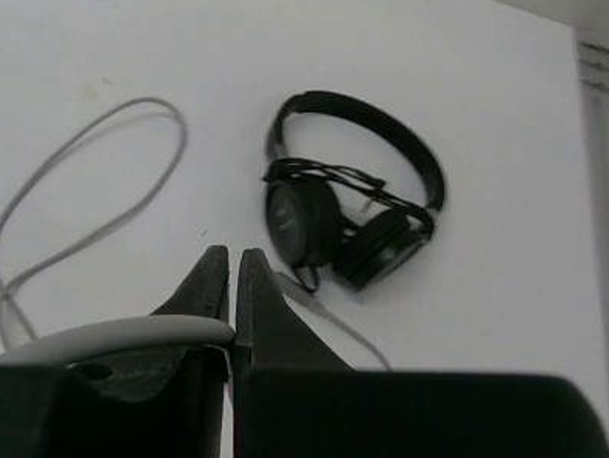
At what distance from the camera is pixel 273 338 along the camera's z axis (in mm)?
90

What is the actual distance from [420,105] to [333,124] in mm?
96

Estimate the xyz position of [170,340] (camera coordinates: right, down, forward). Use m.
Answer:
(-0.020, 0.016, 0.088)

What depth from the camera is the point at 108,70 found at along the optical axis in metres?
0.483

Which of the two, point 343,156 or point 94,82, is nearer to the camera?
point 94,82

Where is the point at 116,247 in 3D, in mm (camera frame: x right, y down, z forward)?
(-137, 13, 433)

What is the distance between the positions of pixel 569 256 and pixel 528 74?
0.198 m

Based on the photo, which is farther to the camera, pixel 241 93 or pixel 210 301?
pixel 241 93

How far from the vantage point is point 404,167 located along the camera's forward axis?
536mm

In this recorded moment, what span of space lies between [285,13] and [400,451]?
0.575 m

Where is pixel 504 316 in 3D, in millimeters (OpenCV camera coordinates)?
(163, 71, 514)

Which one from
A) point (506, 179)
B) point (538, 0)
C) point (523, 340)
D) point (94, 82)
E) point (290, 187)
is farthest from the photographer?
point (538, 0)

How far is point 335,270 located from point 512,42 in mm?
358

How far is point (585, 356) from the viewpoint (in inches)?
20.63

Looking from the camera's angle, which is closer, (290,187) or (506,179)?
(290,187)

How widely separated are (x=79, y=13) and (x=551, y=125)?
46.2cm

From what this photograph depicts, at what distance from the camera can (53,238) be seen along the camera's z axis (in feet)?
1.380

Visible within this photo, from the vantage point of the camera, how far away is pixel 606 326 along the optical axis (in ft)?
1.809

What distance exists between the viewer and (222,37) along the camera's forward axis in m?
0.530

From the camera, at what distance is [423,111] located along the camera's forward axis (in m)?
0.570

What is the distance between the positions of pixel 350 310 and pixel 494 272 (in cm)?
13.9

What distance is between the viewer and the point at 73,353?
0.083 meters

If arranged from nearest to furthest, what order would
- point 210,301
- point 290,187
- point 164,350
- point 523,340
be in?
point 164,350 → point 210,301 → point 290,187 → point 523,340
